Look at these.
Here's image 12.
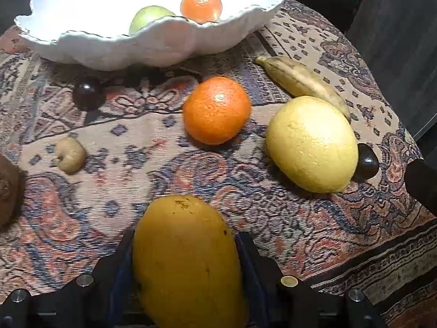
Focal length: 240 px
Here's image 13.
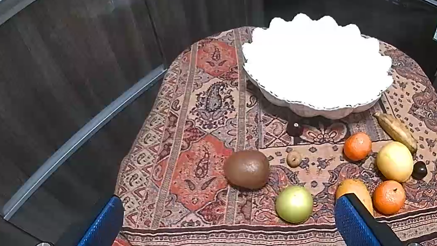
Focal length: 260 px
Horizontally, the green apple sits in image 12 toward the left.
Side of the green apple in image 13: right.
